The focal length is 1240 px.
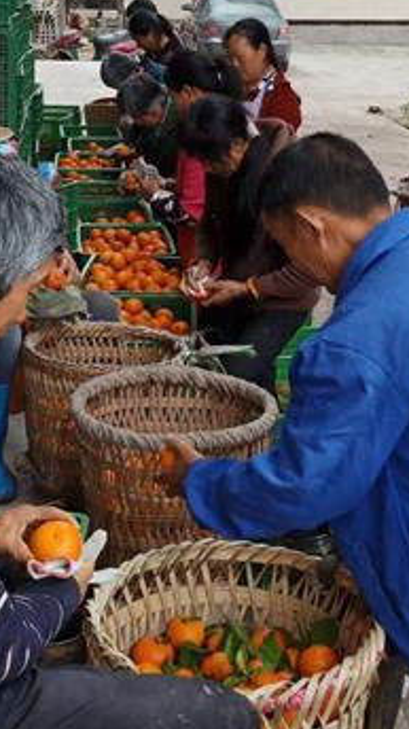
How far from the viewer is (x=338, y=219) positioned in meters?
2.51

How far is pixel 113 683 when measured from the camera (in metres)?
2.29

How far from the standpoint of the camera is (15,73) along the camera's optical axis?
8.23 metres

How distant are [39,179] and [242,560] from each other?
1.25 m

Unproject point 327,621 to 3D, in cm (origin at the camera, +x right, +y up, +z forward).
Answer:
(29, -62, 295)

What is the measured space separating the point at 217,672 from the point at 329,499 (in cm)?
76

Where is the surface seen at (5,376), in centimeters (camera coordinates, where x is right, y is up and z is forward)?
(-79, -5, 490)

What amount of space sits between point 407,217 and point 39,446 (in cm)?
260

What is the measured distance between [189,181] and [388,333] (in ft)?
13.5

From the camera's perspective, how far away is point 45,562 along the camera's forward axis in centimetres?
236

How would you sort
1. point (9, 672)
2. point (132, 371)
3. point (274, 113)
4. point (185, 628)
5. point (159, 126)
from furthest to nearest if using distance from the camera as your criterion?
point (159, 126)
point (274, 113)
point (132, 371)
point (185, 628)
point (9, 672)

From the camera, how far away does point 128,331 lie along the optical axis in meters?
4.91

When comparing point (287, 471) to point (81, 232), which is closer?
point (287, 471)

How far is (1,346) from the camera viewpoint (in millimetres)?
4840

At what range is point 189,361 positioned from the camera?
4.67 meters

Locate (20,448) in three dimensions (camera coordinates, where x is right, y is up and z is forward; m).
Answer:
(-0.83, -0.38, 5.56)

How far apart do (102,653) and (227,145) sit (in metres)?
2.65

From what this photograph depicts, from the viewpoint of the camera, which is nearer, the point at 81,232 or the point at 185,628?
the point at 185,628

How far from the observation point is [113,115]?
1095cm

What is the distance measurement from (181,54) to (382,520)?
4.74m

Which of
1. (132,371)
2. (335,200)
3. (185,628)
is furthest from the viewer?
(132,371)

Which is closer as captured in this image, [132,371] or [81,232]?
[132,371]

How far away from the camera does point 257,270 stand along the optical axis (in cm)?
502
